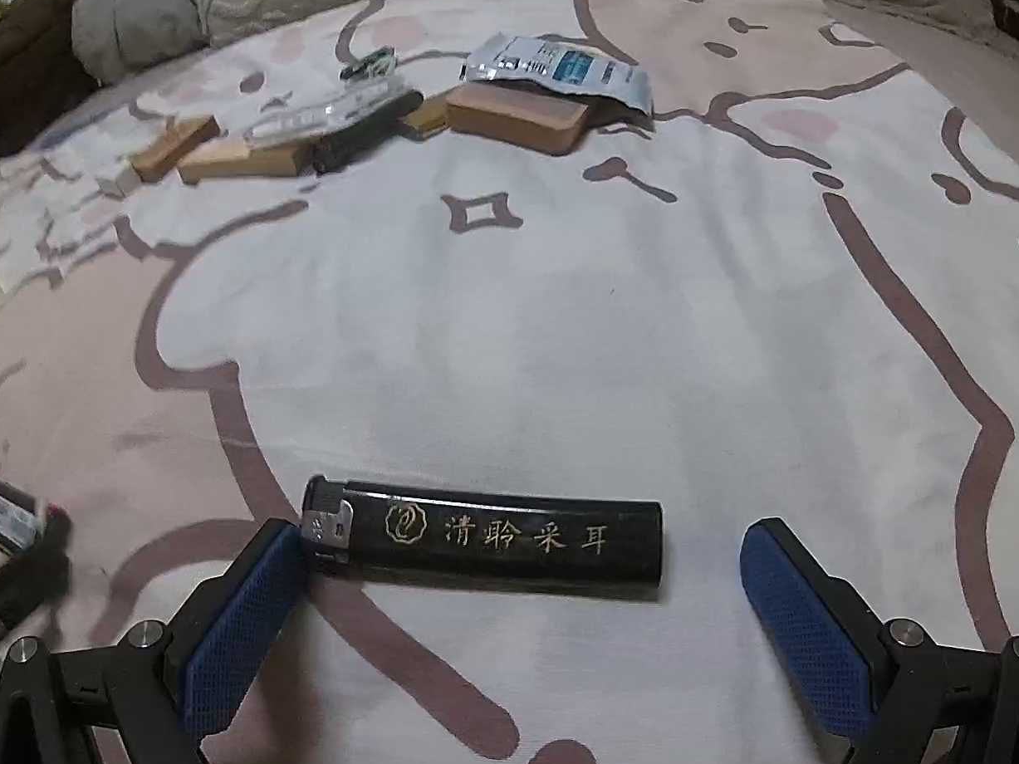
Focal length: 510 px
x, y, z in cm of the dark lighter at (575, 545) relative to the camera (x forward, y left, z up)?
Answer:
[9.7, -0.9, -3.3]
